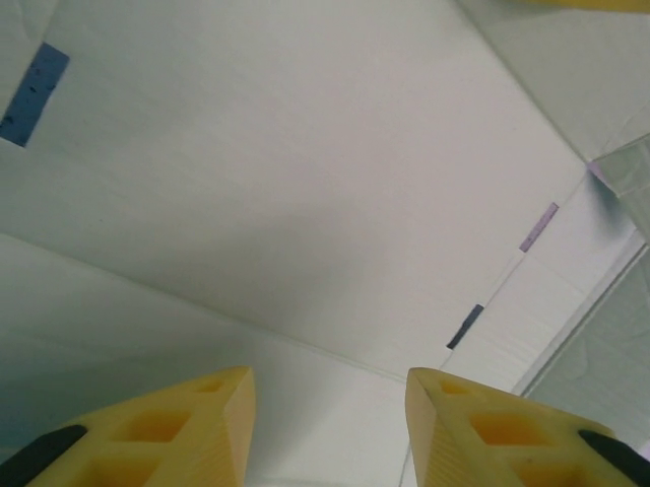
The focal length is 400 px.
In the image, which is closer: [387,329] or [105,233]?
[105,233]

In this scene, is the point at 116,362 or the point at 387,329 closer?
the point at 116,362

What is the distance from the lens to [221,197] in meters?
0.089

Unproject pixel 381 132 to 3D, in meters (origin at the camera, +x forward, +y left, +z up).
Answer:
(0.099, -0.014, 0.028)

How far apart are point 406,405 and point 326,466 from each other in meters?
0.056

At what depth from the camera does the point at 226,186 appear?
89 mm

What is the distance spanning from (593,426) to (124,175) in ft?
0.318

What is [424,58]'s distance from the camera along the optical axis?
0.318 feet

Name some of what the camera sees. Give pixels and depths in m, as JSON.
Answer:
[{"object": "pale card", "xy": [306, 183], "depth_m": 0.096}]

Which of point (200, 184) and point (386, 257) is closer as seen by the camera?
point (200, 184)

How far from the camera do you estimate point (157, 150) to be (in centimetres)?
8.1

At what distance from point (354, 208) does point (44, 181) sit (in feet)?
0.222

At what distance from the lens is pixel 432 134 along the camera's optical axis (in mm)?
104

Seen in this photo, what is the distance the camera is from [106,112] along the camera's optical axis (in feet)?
0.249

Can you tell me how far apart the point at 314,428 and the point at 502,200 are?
0.091 metres

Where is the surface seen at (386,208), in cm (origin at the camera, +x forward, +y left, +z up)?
(10.6, -1.7, 0.9)

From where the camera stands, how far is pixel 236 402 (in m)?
0.077

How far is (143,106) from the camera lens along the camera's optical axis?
0.256 ft
